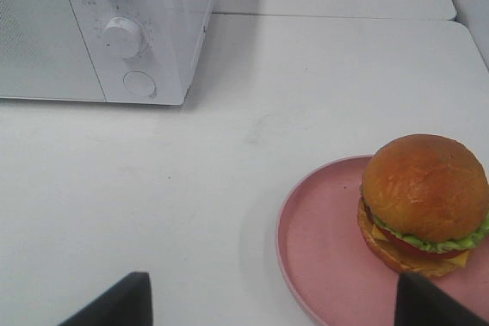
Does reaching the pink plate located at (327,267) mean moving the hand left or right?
Right
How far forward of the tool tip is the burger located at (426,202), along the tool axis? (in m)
0.205 metres
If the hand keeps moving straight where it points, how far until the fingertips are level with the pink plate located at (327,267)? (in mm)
238 millimetres
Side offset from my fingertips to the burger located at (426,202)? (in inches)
Right 4.8 inches
